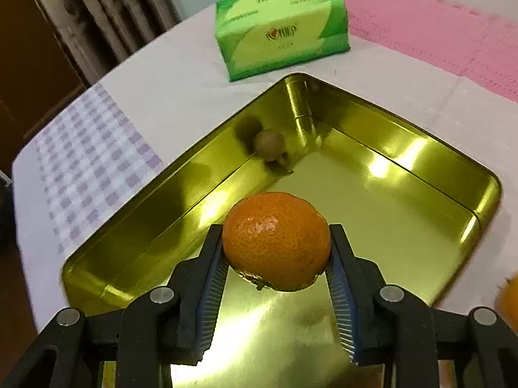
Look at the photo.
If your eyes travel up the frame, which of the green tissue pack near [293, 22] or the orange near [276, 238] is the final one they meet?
the green tissue pack
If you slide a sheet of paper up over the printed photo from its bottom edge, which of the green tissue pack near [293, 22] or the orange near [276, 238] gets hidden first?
the orange
